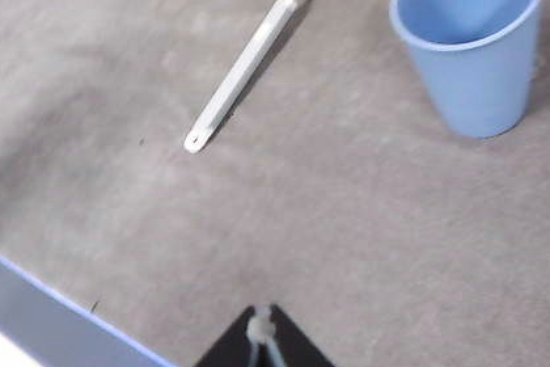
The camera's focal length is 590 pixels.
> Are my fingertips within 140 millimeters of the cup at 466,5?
nope
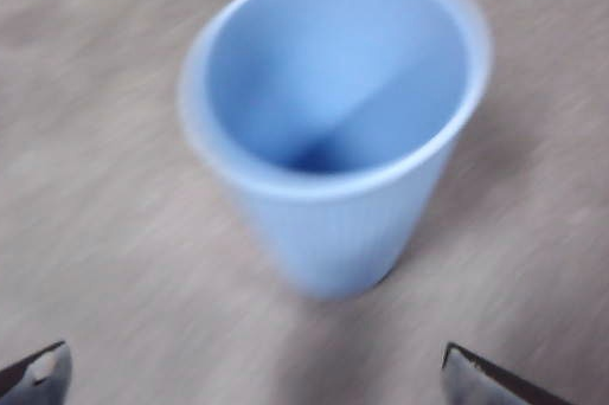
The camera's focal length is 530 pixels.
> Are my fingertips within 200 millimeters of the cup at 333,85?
yep
